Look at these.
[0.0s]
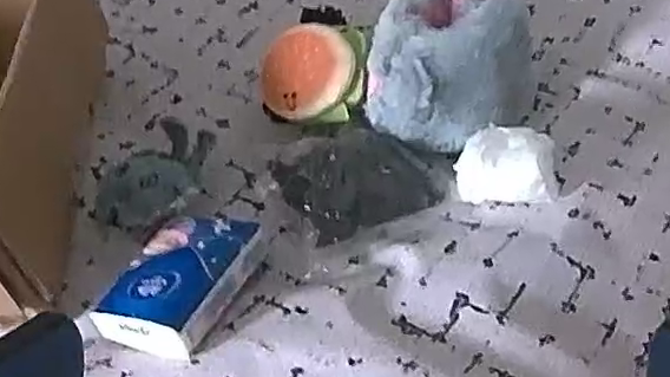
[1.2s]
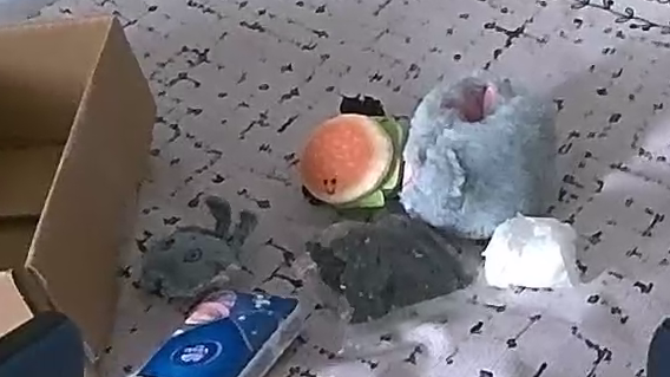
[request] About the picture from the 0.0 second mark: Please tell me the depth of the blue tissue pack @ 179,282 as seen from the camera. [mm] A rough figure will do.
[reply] 370 millimeters, roughly.
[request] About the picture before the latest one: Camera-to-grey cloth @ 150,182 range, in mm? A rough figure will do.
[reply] Maybe 434 millimeters.
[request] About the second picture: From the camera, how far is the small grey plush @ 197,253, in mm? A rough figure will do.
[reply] The camera is 461 millimeters from the small grey plush @ 197,253.
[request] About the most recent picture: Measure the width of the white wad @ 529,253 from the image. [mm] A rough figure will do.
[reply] 45 millimeters, roughly.
